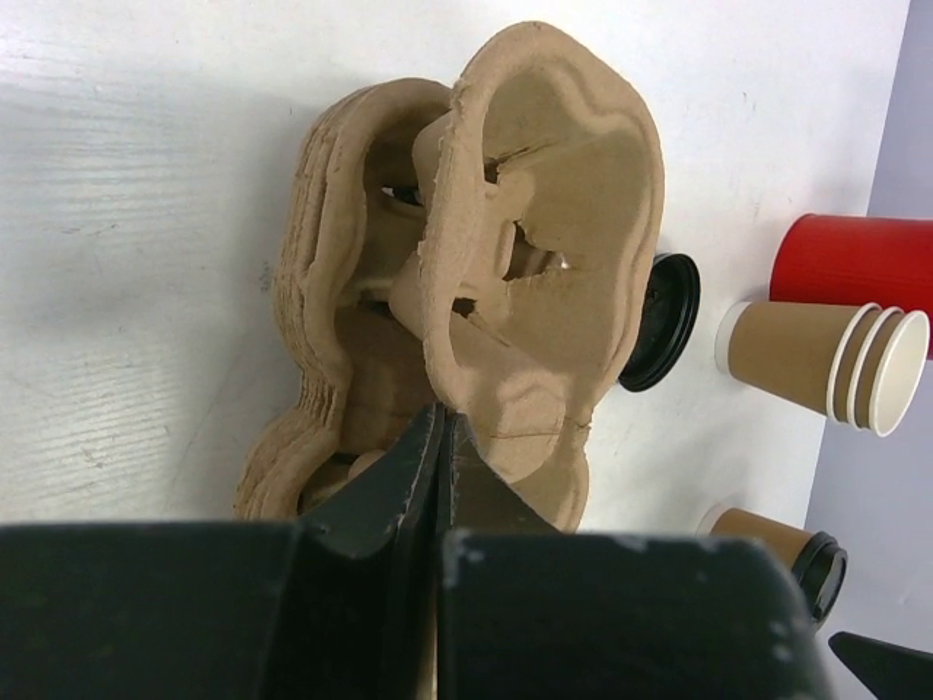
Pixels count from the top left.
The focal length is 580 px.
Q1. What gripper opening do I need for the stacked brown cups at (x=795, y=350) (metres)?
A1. 0.075 metres

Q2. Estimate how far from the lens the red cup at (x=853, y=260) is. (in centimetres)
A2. 44.3 centimetres

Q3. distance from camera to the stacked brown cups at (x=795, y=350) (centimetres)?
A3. 40.4 centimetres

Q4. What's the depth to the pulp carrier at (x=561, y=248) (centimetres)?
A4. 20.0 centimetres

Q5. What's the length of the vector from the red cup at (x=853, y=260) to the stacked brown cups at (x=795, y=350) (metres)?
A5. 0.107 metres

